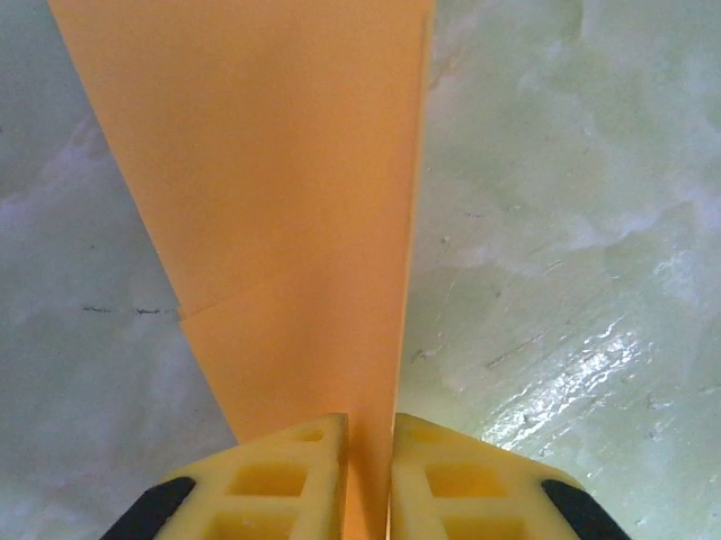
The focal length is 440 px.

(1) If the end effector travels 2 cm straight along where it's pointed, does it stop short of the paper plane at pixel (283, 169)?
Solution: yes
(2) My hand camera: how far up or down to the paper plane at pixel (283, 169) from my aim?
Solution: up 4.3 cm
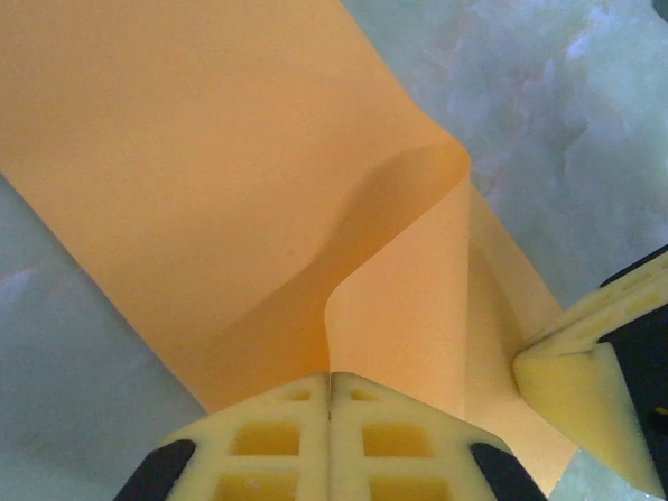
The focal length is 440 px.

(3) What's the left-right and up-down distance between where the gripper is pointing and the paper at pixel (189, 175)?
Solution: left 3.4 cm, up 3.3 cm
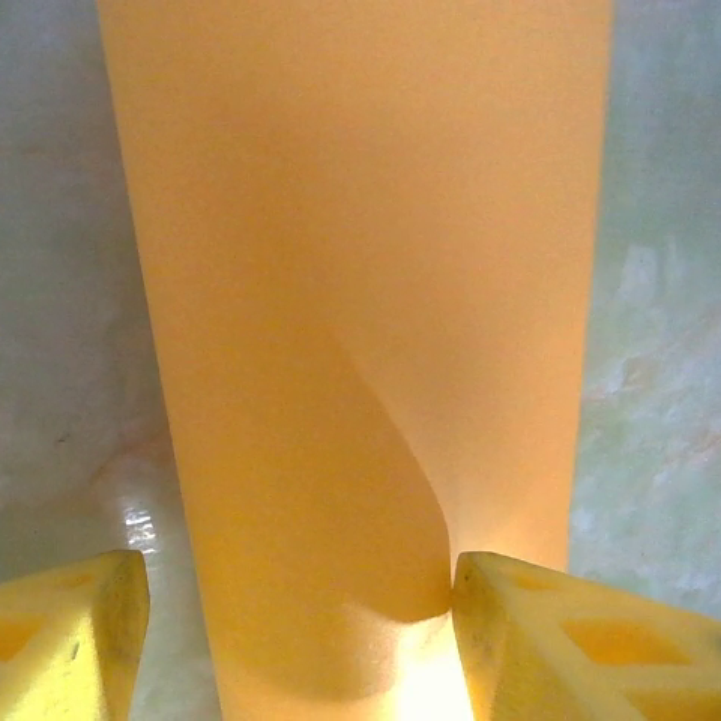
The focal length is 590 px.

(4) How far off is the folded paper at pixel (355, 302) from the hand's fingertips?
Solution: around 4.1 cm
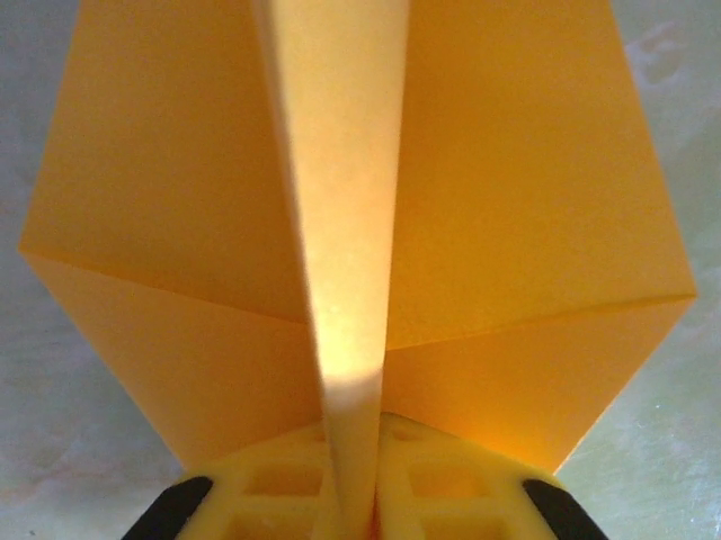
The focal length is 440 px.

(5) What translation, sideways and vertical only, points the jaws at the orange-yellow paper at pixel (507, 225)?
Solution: right 2.5 cm, up 4.1 cm
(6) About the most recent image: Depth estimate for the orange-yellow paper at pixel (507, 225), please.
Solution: around 7.8 cm
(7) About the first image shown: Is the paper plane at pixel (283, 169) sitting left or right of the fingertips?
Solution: left
